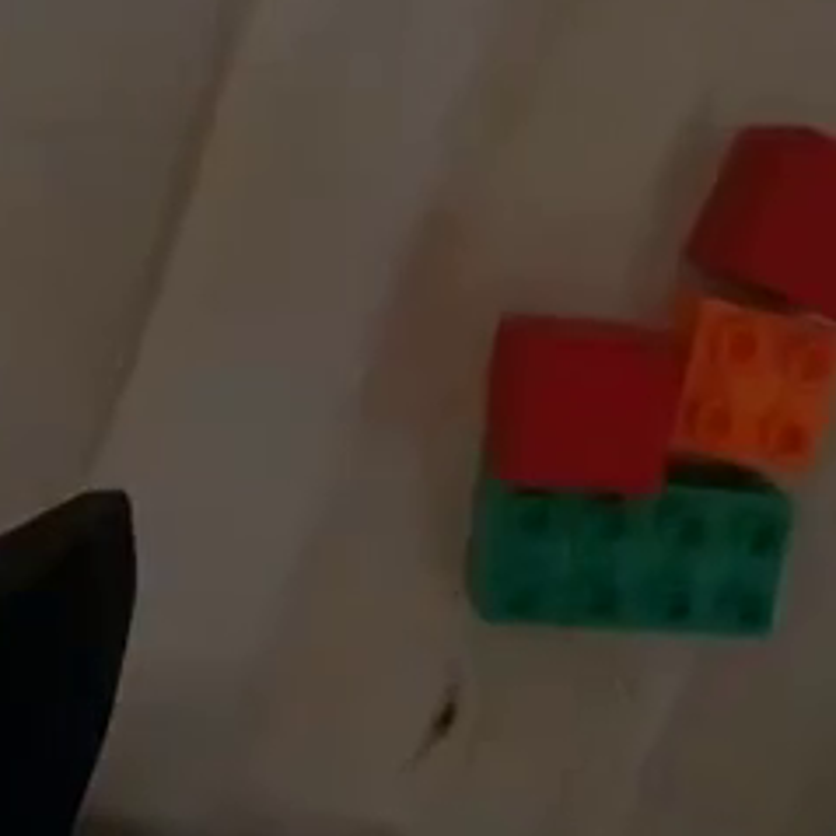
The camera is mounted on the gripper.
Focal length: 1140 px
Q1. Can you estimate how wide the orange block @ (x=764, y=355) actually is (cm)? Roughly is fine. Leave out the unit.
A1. 3

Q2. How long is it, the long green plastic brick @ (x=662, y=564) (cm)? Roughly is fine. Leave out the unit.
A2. 6

